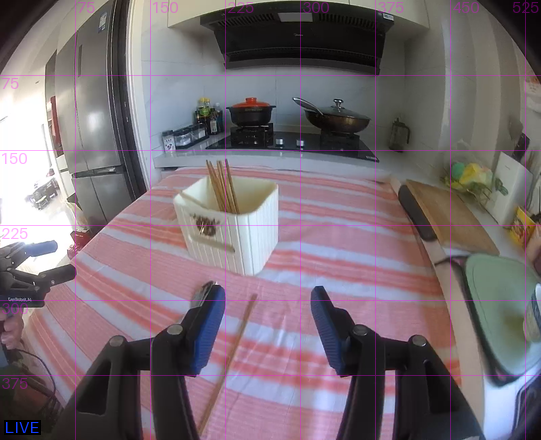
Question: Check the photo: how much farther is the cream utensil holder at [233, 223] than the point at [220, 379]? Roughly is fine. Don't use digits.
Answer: Eight centimetres

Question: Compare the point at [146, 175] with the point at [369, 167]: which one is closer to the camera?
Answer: The point at [369, 167]

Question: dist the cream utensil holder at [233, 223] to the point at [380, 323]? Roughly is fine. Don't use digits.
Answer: Twenty-seven centimetres

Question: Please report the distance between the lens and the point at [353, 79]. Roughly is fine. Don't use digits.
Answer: Eighty-seven centimetres

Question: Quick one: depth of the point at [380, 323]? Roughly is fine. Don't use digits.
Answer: Twenty-six centimetres

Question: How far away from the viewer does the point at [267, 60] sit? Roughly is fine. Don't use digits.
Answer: Eighty-five centimetres

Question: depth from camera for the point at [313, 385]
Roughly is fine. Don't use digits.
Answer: Twenty centimetres

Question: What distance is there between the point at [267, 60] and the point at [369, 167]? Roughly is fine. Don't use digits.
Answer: Eighty-three centimetres

